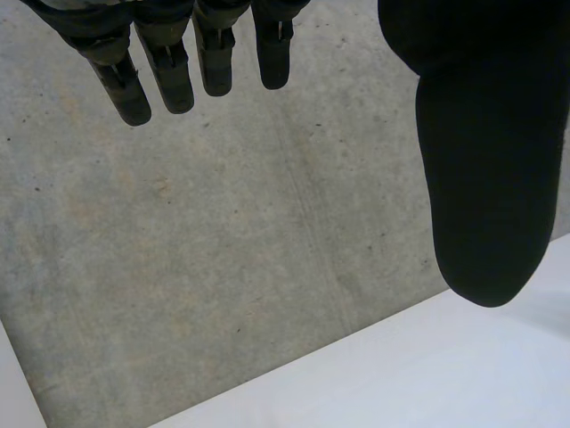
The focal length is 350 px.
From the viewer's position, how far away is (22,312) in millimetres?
595

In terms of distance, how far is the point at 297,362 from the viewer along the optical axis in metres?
0.68

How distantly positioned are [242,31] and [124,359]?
649 millimetres

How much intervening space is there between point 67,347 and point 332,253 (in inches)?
20.23

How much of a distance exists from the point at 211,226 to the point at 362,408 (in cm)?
39.4

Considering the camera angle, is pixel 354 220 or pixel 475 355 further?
pixel 354 220

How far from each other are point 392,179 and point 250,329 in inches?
16.53

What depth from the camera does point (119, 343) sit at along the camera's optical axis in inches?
24.70

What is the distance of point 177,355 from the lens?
64.9 cm

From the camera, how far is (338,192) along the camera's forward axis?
71.0cm

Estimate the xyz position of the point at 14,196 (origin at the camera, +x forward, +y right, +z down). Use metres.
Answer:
(0.590, -0.462, -0.035)

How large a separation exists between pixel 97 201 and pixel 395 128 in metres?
0.60

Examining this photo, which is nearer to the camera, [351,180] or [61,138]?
[61,138]

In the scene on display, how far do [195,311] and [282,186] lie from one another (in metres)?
0.29

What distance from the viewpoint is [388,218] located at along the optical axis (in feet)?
2.41

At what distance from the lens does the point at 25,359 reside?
1.959ft

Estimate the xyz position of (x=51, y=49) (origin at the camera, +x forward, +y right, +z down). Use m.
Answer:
(0.597, -0.404, -0.289)

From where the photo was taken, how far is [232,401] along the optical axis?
0.63 metres

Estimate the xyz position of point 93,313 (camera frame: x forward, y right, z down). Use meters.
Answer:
(0.618, -0.342, 0.172)

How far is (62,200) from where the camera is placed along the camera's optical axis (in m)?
0.60
